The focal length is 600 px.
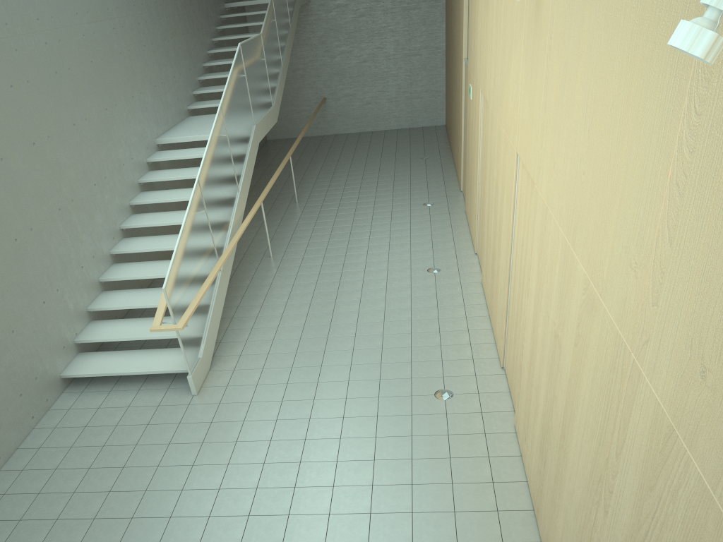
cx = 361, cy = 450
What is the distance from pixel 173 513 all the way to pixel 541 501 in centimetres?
286

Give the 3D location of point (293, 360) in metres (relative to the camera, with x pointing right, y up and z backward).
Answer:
(-0.75, 0.99, -6.61)

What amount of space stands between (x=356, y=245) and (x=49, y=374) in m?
4.91

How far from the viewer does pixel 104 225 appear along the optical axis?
24.6ft

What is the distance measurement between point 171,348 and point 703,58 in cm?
612

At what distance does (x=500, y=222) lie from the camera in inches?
229

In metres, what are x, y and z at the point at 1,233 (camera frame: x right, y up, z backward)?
(-3.38, 2.03, -5.63)

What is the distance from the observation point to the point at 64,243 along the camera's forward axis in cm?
664

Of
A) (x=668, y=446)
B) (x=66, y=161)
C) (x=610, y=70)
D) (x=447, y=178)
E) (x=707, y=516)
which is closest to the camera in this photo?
(x=707, y=516)

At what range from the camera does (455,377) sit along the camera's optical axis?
6055 millimetres

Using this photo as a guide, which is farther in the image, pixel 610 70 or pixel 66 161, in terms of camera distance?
pixel 66 161

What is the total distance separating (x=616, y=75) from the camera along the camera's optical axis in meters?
2.41

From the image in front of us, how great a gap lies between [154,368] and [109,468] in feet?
4.76

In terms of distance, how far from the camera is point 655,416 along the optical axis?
210cm

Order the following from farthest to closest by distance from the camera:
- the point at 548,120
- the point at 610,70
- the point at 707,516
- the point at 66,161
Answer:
1. the point at 66,161
2. the point at 548,120
3. the point at 610,70
4. the point at 707,516

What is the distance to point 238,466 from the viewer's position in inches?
207

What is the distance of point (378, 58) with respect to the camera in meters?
14.6

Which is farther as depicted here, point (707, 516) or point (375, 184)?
point (375, 184)

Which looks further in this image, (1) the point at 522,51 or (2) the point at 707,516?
(1) the point at 522,51

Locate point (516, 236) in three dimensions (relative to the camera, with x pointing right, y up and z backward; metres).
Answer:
(1.32, 1.83, -5.12)

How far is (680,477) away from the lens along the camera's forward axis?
6.27 feet

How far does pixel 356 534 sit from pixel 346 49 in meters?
14.5

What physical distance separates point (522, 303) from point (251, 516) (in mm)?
2802
